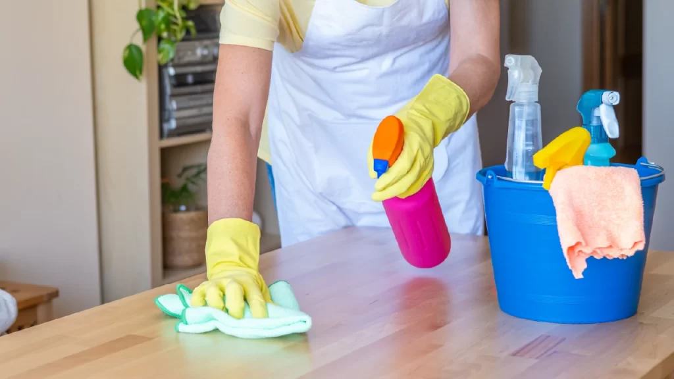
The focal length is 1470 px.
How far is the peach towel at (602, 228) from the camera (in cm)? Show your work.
Opposite edges: (580, 164), (580, 278)
Physical size ≈ 14.4 cm
Apparent size = 278 - 164 = 114 px
Depth = focal length × physical size / apparent size = 1470 × 14.4 / 114 = 185.7 cm
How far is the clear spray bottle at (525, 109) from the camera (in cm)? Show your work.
Opposite edges: (523, 55), (524, 180)
Physical size ≈ 17.0 cm
Apparent size = √((524 - 523)² + (180 - 55)²) = 125 px
Depth = focal length × physical size / apparent size = 1470 × 17.0 / 125 = 199.9 cm
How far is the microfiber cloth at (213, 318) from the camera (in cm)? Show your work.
Opposite edges: (159, 308), (299, 304)
Physical size ≈ 18.1 cm
Apparent size = √((299 - 159)² + (308 - 304)²) = 140 px
Depth = focal length × physical size / apparent size = 1470 × 18.1 / 140 = 190.1 cm
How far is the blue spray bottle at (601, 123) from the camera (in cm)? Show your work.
Opposite edges: (598, 89), (596, 166)
Physical size ≈ 10.1 cm
Apparent size = √((598 - 596)² + (166 - 89)²) = 77 px
Depth = focal length × physical size / apparent size = 1470 × 10.1 / 77 = 192.8 cm
